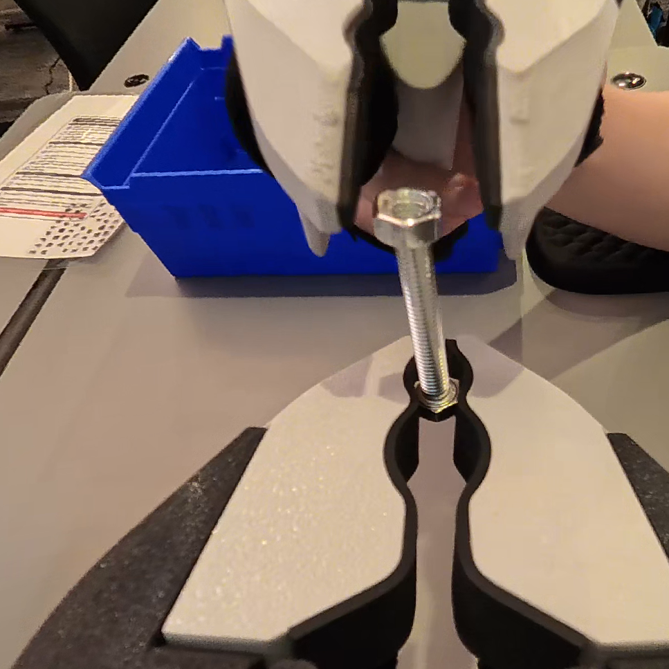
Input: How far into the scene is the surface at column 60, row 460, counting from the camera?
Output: 398 millimetres
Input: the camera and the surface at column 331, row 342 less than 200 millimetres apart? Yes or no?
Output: no
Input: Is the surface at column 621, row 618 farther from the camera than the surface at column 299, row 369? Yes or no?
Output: no
